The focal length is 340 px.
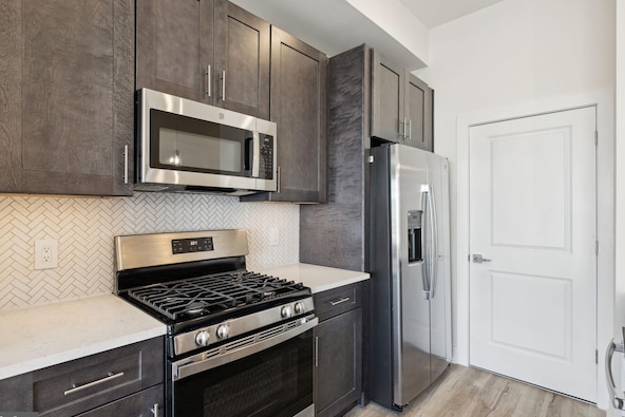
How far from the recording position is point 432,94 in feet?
10.1

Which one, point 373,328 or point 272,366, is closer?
point 272,366

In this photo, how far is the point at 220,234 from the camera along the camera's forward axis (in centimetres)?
207

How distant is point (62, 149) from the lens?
4.11ft

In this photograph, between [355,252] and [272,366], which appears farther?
[355,252]

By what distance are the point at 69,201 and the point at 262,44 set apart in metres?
1.30

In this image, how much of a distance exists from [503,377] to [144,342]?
106 inches

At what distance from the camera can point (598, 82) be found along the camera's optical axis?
2.30 meters

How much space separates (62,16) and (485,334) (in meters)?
3.28

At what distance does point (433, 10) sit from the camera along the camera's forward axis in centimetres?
281

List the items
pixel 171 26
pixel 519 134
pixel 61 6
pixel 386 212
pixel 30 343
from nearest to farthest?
pixel 30 343, pixel 61 6, pixel 171 26, pixel 386 212, pixel 519 134

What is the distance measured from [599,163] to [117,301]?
297 centimetres

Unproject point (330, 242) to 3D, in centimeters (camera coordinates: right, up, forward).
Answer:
(13, -24, 244)

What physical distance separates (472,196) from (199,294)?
230 centimetres

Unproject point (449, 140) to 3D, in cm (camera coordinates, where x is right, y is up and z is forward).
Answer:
(118, 58, 298)

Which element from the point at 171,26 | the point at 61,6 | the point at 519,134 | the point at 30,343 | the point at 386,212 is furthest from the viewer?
the point at 519,134

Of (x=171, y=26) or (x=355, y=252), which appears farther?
(x=355, y=252)

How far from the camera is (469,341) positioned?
9.39ft

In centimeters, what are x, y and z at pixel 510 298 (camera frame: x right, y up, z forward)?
(152, -69, 267)

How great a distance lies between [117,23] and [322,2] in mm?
1288

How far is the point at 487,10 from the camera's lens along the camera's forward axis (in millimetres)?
2788

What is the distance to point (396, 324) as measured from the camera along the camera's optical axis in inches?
85.7

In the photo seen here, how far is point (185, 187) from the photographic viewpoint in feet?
5.39
